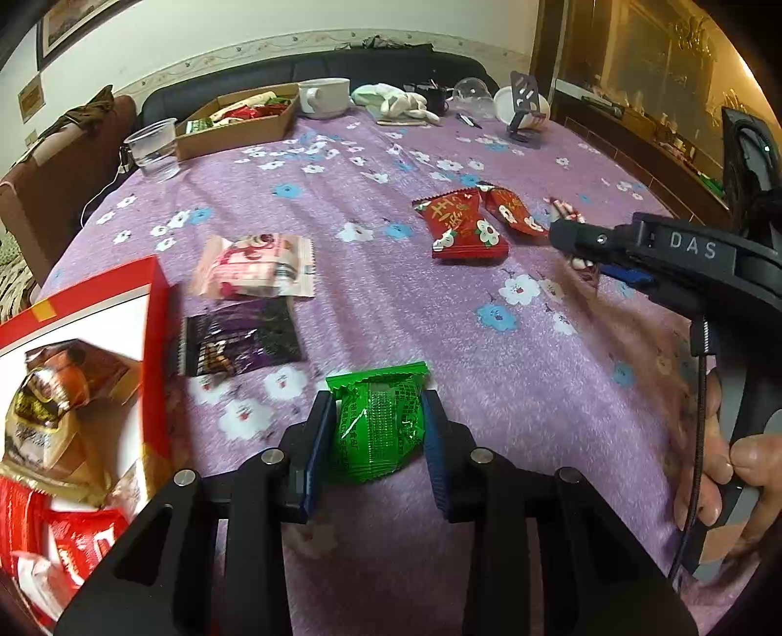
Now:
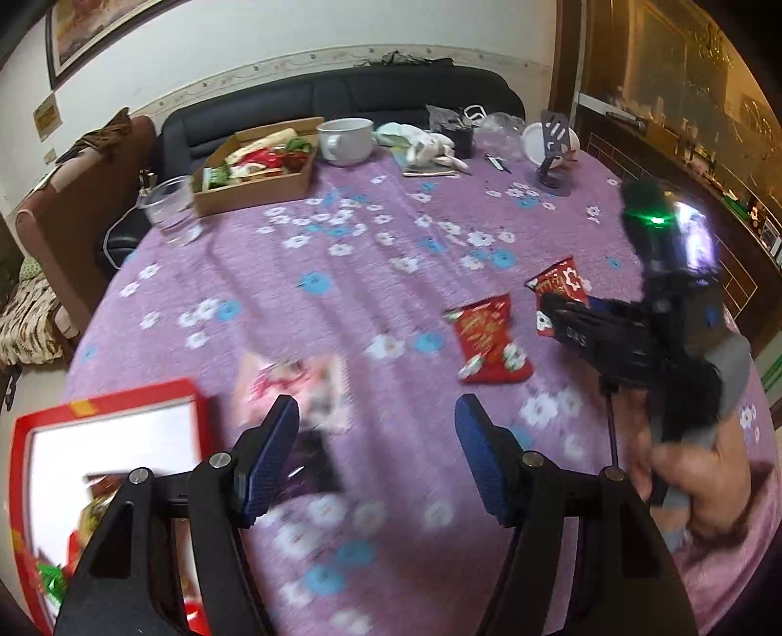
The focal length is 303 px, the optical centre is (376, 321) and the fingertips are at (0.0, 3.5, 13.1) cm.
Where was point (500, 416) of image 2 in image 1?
[478, 294]
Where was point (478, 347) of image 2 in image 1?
[450, 223]
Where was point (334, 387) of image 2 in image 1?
[299, 259]
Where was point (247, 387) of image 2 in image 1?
[210, 262]
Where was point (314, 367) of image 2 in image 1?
[280, 239]
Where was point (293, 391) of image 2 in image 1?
[258, 256]
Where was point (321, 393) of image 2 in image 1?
[286, 260]
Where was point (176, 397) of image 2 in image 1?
[137, 287]
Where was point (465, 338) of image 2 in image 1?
[436, 220]
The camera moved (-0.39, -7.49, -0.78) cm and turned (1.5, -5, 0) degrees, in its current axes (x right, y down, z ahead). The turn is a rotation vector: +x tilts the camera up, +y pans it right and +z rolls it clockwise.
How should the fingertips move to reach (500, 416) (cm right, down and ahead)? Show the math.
Match in image 1: (478, 294)
Lens distortion: too large to triangulate
Depth ≈ 17.9 cm
Right of the camera ≈ 8.2 cm
Down from the camera ≈ 6.2 cm
Offset = (right, down, depth) − fingertips = (8.2, 6.2, 17.9) − (0.0, 3.5, 13.1) = (8.2, 2.7, 4.8) cm
Would closing now pinch that exact spot? no
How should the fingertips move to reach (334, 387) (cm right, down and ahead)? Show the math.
Match in image 1: (299, 259)
Lens distortion: small
Without the rotation = (299, 259) rotated by (-1.5, 5, 0) degrees = (327, 268)
Shift in y = 268 − 387 = -119 px
Pixels from centre = 268 − 321 = -53 px
Depth = (focal length × move down − pixels from centre × move ahead) ÷ shift = (303 × (-7.49) − (-53) × (-0.78)) ÷ (-119) = (-2269.47 − 41.34) ÷ (-119) = -2310.81 ÷ (-119) = 19.4 cm
Right of the camera = (x − centre x) × depth ÷ focal length = (334 − 376) × 19.4 ÷ 303 = -2.7 cm
Down from the camera = (y − centre y) × depth ÷ focal length = (387 − 321) × 19.4 ÷ 303 = 4.2 cm
Offset = (right, down, depth) − fingertips = (-2.7, 4.2, 19.4) − (0.0, 3.5, 13.1) = (-2.7, 0.7, 6.3) cm
Would closing now pinch that exact spot? no
